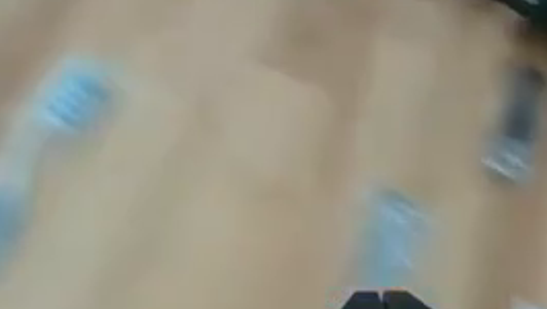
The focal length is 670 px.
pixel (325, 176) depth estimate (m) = 0.320
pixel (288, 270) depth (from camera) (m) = 0.295
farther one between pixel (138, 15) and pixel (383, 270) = pixel (138, 15)
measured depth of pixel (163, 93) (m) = 0.329
